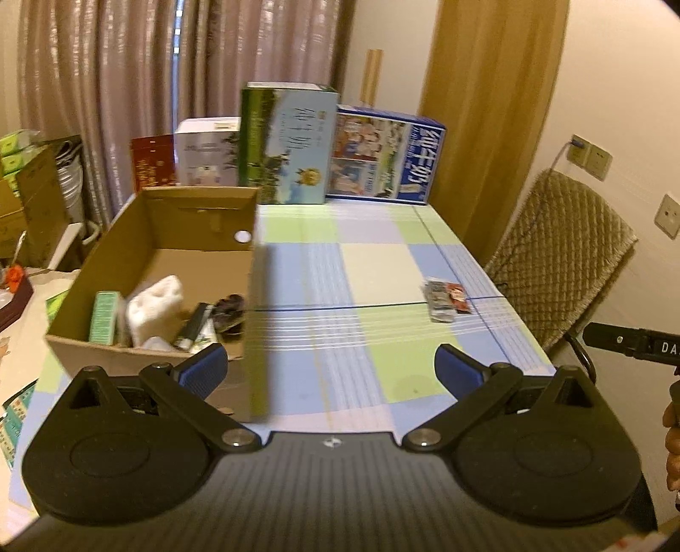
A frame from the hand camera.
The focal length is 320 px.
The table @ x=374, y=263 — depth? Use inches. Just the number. 23.5
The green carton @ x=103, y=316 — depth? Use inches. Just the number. 11.8
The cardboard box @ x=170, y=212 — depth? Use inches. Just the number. 19.5
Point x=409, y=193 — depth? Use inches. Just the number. 31.5
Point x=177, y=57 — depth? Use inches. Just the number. 43.0
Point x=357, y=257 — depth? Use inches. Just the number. 23.7
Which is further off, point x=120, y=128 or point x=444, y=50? point x=120, y=128
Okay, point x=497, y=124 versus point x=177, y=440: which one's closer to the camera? point x=177, y=440
